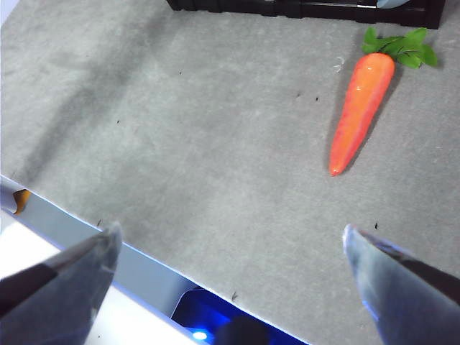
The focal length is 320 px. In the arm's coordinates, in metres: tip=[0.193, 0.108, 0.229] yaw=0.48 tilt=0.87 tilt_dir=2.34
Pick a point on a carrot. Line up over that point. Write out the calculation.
Carrot: pixel (374, 70)
Where the gripper would land: (304, 290)
Gap right in the picture ≈ 0.098 m
Gap up in the picture ≈ 0.212 m
Picture right, in the arm's axes = (cos(yaw), sin(yaw)) = (cos(0.48), sin(0.48)) = (0.887, 0.462)
Picture up, in the arm's axes = (-sin(yaw), cos(yaw)) = (-0.462, 0.887)
Move = gap right · picture right + gap up · picture up = 0.098 · (0.887, 0.462) + 0.212 · (-0.462, 0.887) = (-0.011, 0.233) m
New position = tip + move = (0.193, 0.108) + (-0.011, 0.233) = (0.182, 0.341) m
Length of the move = √((-0.011)² + 0.233²) = 0.233 m
Lined up before the move (within 0.02 m)? 0.233 ≥ 0.02, so no
